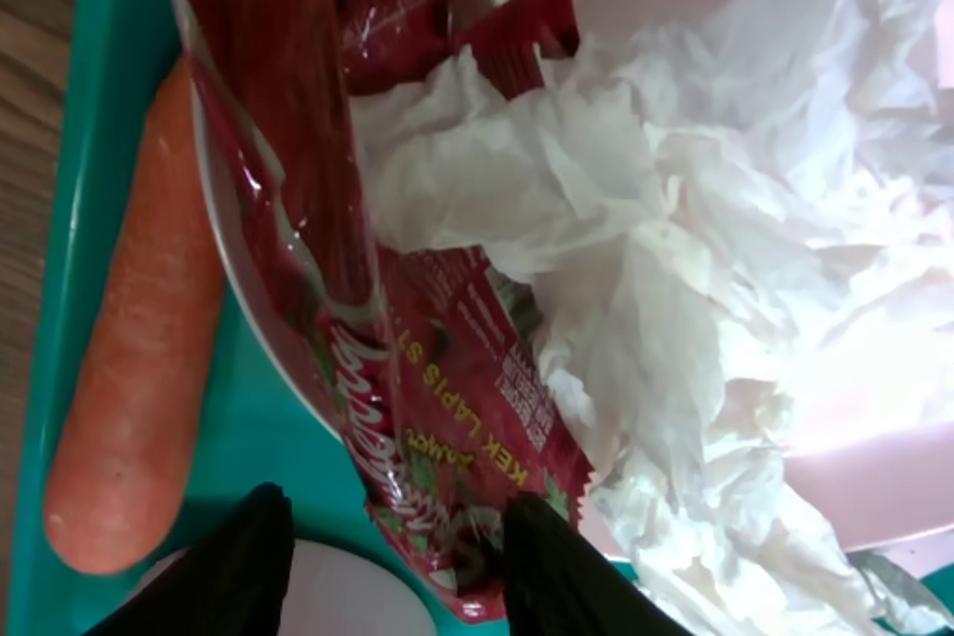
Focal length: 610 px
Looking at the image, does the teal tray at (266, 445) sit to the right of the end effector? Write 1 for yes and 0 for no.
0
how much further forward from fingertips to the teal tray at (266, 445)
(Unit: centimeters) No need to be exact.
Roughly 6 cm
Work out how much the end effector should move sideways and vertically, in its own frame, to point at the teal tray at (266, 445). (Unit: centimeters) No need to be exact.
Left by 3 cm / down by 3 cm
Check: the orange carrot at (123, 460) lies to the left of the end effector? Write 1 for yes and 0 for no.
1
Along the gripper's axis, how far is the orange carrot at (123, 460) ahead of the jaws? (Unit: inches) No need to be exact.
Roughly 1 in
